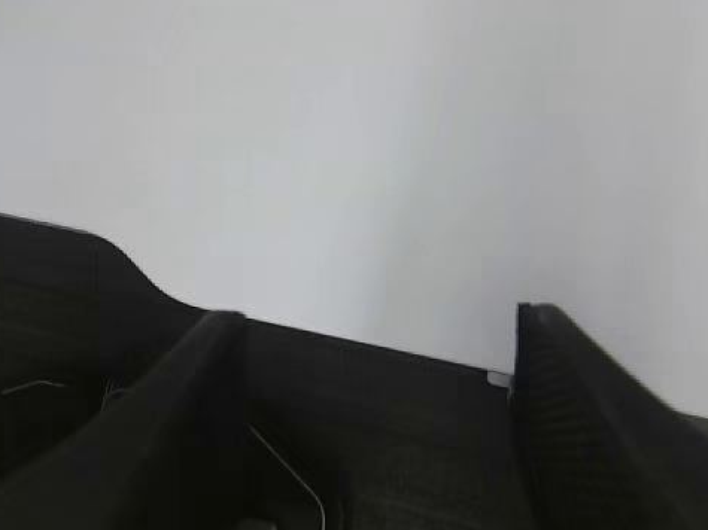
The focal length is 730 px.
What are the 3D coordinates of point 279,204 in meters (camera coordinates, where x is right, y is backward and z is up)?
(-0.037, -0.361, 0.030)

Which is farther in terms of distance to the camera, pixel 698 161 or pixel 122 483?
pixel 698 161

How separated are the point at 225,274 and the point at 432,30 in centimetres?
16.3

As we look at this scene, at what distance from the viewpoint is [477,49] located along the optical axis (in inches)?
14.46

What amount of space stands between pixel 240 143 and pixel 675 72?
0.23 m

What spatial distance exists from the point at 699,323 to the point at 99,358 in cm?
79.4

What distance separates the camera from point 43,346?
97.1 centimetres

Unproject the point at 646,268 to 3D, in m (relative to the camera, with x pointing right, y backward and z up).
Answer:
(0.142, -0.353, -0.002)

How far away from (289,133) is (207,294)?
0.09m

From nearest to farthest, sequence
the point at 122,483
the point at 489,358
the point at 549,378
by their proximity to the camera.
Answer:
the point at 122,483
the point at 549,378
the point at 489,358

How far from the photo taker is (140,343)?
0.97m

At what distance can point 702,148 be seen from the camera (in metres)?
0.36

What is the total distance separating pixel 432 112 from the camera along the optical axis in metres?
0.36

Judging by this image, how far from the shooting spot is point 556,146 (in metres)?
0.36

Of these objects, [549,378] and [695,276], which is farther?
[695,276]

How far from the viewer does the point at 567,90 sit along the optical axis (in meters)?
0.36

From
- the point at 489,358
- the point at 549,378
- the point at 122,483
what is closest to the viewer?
the point at 122,483

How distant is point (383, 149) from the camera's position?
36.3cm

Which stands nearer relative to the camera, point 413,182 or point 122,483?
point 122,483

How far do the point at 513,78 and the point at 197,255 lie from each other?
0.595ft

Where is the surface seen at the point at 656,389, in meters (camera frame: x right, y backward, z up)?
(0.143, -0.347, -0.059)

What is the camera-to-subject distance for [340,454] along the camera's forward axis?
2.942 ft

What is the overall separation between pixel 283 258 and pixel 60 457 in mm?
277
